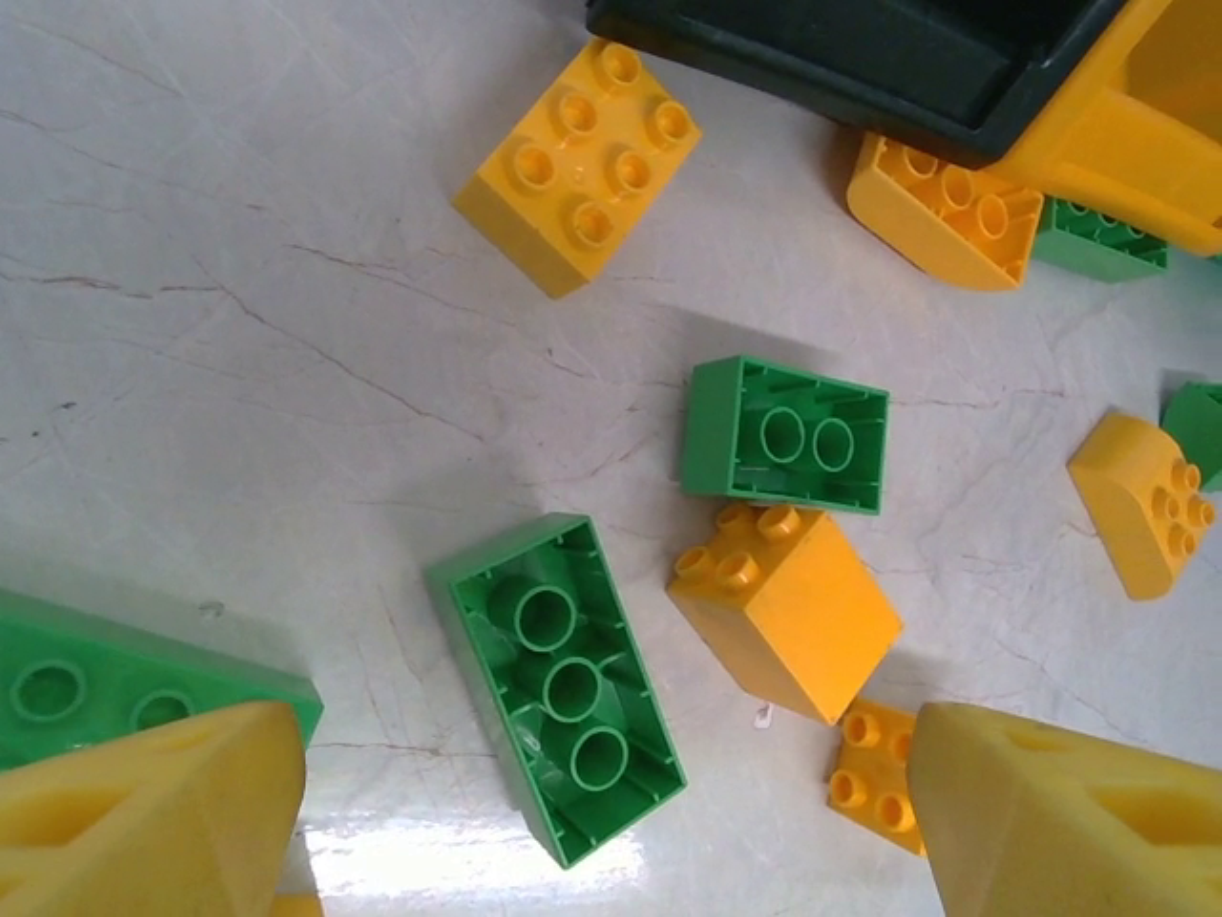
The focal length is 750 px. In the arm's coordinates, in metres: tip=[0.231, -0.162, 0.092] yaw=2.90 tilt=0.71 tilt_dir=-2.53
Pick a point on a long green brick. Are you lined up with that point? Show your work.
Long green brick: pixel (564, 690)
Going straight down, the gripper lands at: (446, 657)
Error right in the picture ≈ 0.024 m
Error up in the picture ≈ -0.009 m
Picture right, in the arm's axes = (cos(yaw), sin(yaw)) = (cos(2.90), sin(2.90)) = (-0.971, 0.239)
Picture up, in the arm's axes = (-sin(yaw), cos(yaw)) = (-0.239, -0.971)
Move = error right × picture right + error up × picture up = 0.024 × (-0.971, 0.239) + (-0.009) × (-0.239, -0.971) = (-0.021, 0.014) m
Target = tip + move = (0.231, -0.162) + (-0.021, 0.014) = (0.210, -0.148) m
Length of the move = √((-0.021)² + 0.014²) = 0.025 m
Lined up (within 0.02 m)? 0.025 ≥ 0.02, so no
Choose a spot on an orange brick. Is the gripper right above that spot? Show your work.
Orange brick: pixel (787, 602)
Going straight down, the gripper lands at: (446, 657)
Error right in the picture ≈ 0.070 m
Error up in the picture ≈ 0.009 m
Picture right, in the arm's axes = (cos(yaw), sin(yaw)) = (cos(2.90), sin(2.90)) = (-0.971, 0.239)
Picture up, in the arm's axes = (-sin(yaw), cos(yaw)) = (-0.239, -0.971)
Move = error right × picture right + error up × picture up = 0.070 × (-0.971, 0.239) + 0.009 × (-0.239, -0.971) = (-0.070, 0.008) m
Target = tip + move = (0.231, -0.162) + (-0.070, 0.008) = (0.161, -0.154) m
Length of the move = √((-0.070)² + 0.008²) = 0.070 m
Lined up (within 0.02 m)? 0.070 ≥ 0.02, so no
